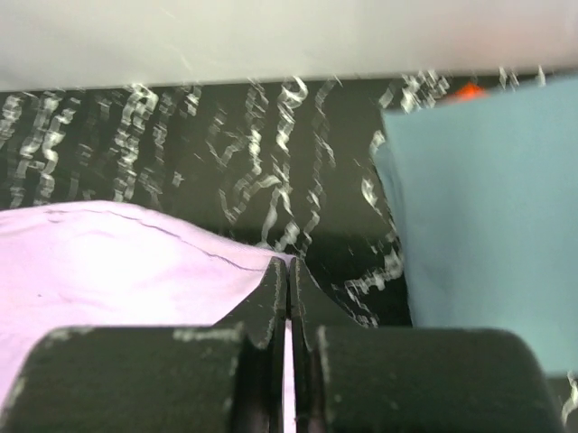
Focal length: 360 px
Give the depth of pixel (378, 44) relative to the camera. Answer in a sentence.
The estimated depth of pixel (378, 44) from the camera is 34.2 cm.
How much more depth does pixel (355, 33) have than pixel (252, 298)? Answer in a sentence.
Pixel (355, 33) sits deeper in the scene than pixel (252, 298), by 23.2 cm.
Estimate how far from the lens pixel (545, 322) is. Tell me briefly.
The z-distance from the camera to pixel (545, 322) is 24.8 cm.
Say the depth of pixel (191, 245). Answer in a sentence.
The distance from the camera to pixel (191, 245) comes out to 29.3 cm.
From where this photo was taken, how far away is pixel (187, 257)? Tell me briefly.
Pixel (187, 257) is at a depth of 29.7 cm.
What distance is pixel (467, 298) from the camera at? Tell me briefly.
Pixel (467, 298) is at a depth of 26.7 cm.
